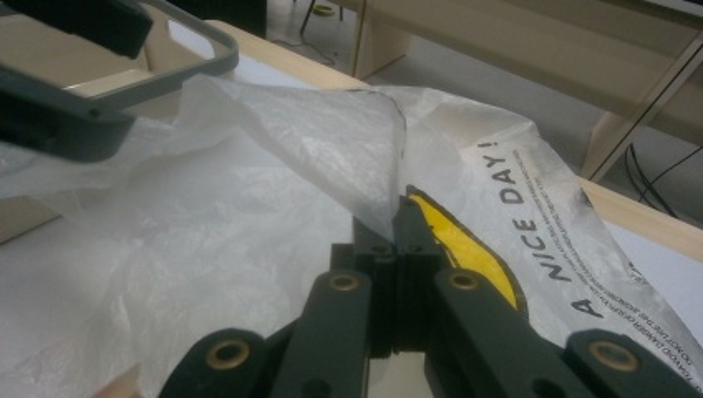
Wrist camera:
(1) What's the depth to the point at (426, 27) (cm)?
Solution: about 155.5 centimeters
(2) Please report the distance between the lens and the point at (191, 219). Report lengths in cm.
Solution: about 29.0 centimeters
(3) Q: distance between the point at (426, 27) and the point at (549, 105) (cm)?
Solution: about 100.5 centimeters
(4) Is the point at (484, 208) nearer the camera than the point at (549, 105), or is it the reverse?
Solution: the point at (484, 208)
